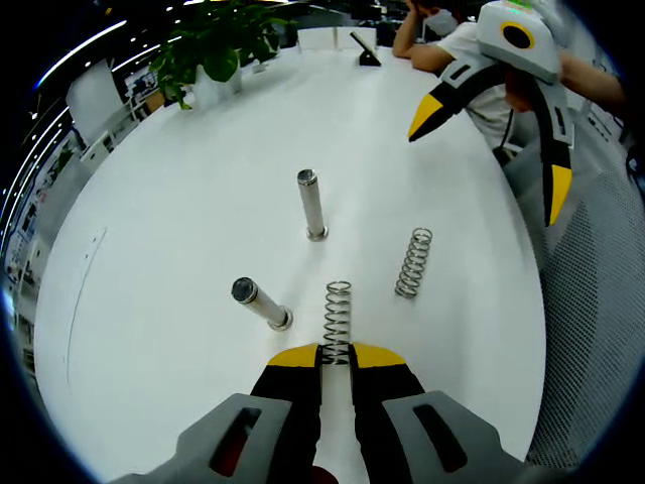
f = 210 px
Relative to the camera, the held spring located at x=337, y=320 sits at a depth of 5.3 in.
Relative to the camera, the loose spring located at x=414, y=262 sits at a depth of 5.6 in.
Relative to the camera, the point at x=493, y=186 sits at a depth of 7.7 in.
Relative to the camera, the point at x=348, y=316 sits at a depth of 5.3 in.
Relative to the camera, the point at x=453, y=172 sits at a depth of 8.1 in.
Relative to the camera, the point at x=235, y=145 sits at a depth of 10.1 in.
